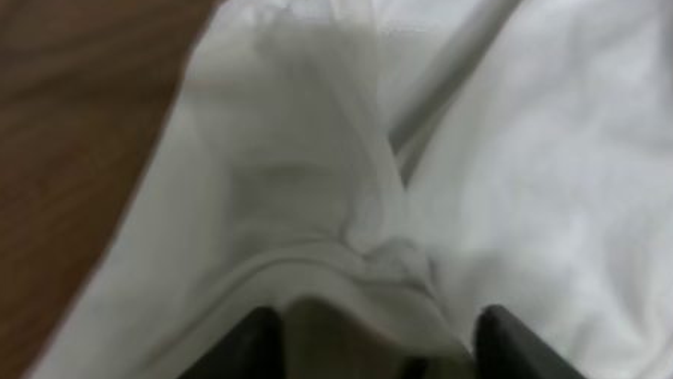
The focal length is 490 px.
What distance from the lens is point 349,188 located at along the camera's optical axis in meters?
0.131

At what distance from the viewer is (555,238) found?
0.112 meters

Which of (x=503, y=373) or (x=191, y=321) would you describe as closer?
(x=503, y=373)

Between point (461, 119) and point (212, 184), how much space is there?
76 mm

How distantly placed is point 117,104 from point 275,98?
0.069m

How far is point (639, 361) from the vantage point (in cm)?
11.0

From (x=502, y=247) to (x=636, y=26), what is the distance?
0.247ft

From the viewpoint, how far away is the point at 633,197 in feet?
0.369

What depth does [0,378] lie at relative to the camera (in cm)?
14.8

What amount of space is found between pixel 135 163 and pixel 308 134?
67 millimetres

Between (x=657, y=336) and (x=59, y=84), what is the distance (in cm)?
21.0

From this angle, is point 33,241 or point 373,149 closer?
point 373,149

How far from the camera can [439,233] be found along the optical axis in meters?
0.117

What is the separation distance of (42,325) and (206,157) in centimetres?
6.7

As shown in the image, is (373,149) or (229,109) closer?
(373,149)

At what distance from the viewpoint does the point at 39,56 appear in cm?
19.9

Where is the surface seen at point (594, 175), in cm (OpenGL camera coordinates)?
(6.3, 0.3, -11.4)

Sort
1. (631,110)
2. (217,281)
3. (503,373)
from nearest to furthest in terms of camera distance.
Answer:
(503,373)
(631,110)
(217,281)

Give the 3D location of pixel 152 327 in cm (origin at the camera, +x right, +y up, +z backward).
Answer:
(-4.9, -3.7, -13.8)

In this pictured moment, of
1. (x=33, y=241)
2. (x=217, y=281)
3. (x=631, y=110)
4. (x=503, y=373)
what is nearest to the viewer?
(x=503, y=373)

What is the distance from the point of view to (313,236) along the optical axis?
13.2 cm

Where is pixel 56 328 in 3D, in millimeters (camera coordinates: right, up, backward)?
(-81, -40, -151)

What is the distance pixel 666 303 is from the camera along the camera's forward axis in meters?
0.109
